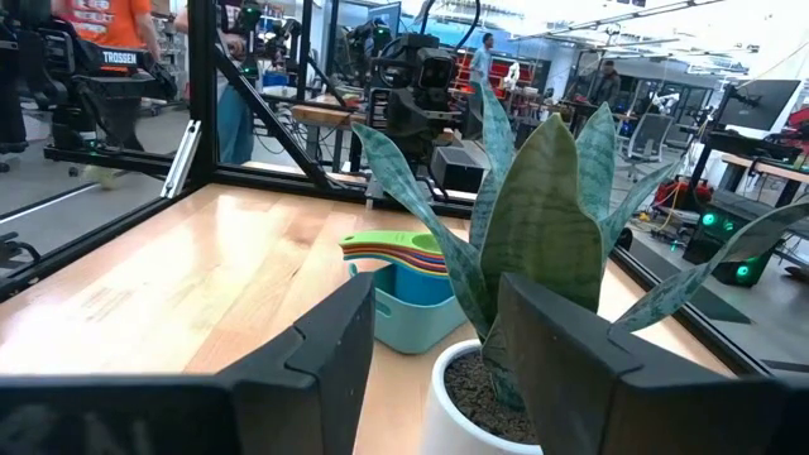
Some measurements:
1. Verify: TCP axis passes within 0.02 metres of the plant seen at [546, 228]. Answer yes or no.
no
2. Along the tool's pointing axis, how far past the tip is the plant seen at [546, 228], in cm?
3.7 centimetres
